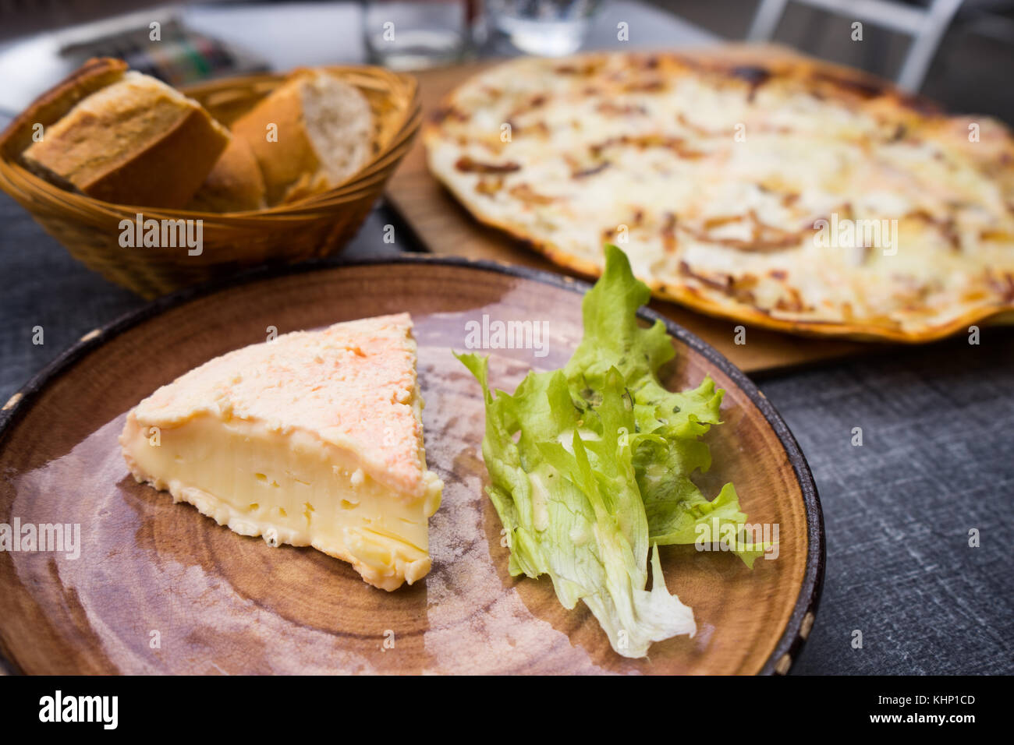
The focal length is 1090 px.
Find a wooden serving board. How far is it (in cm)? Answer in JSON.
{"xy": [504, 248], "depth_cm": 41.2}
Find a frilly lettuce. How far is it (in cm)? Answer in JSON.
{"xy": [607, 467], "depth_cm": 27.5}
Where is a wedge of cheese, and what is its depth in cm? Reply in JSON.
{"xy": [303, 444], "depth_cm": 27.8}
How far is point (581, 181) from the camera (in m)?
0.437
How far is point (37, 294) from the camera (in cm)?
38.0
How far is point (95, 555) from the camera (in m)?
0.268
